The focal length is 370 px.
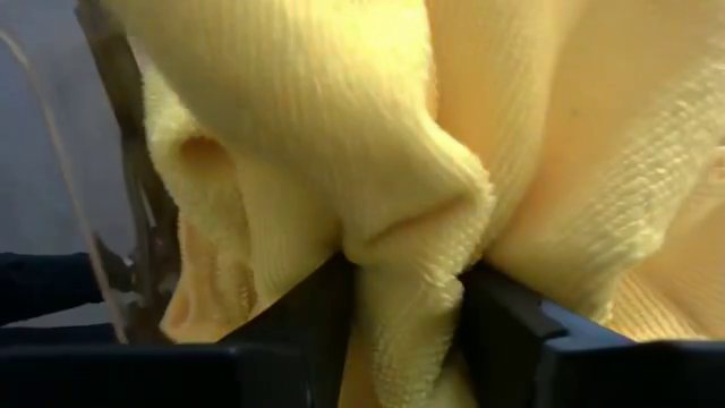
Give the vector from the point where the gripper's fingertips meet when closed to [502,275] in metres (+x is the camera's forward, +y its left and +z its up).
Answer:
(-0.022, -0.021, 0.002)

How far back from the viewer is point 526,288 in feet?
0.27

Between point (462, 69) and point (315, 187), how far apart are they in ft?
0.13

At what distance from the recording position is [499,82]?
0.252ft

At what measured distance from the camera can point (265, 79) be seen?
6.6cm

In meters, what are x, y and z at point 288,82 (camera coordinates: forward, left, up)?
(0.066, 0.015, 0.022)

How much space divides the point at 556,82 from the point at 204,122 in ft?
0.25

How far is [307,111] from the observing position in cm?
6.8

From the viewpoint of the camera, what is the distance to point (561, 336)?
0.06 meters

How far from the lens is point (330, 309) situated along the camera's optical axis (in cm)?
7.3

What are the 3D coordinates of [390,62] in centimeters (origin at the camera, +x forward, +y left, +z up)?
(7.0, -0.4, 2.7)

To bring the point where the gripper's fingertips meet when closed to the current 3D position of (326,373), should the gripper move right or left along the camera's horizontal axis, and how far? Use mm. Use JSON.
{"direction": "left", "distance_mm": 19}

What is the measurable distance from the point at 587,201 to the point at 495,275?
0.03 metres

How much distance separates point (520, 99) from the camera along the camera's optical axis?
0.250ft

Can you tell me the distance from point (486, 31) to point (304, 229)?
2.33 inches

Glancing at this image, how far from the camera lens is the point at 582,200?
0.07 metres

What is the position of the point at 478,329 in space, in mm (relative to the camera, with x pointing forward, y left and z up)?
(82, -25, -28)

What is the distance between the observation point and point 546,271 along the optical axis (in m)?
0.07

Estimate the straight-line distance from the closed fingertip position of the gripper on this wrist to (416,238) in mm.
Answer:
35

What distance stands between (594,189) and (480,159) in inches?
0.90

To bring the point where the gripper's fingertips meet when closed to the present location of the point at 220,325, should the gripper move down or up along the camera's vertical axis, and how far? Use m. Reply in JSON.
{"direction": "down", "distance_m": 0.022}

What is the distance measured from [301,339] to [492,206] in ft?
0.15
